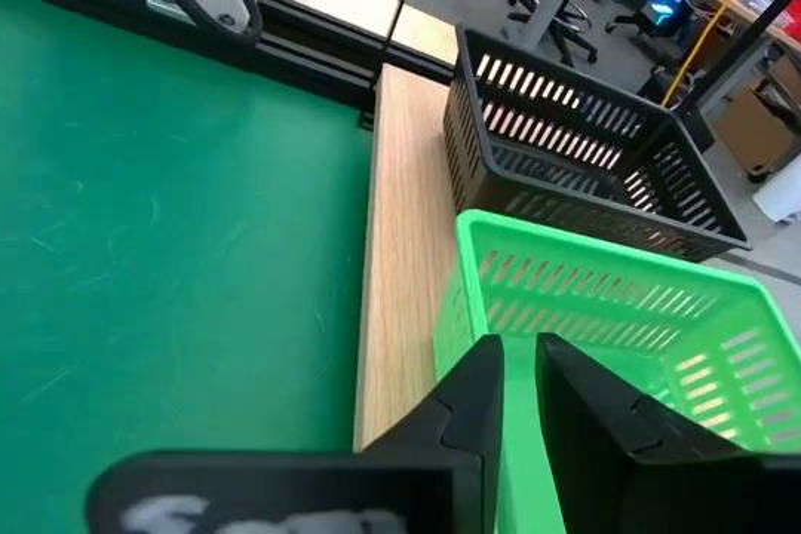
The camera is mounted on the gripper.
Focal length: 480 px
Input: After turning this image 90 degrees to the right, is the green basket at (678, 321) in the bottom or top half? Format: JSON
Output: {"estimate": "bottom"}
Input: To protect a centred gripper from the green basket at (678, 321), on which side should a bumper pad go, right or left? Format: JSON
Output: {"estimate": "right"}
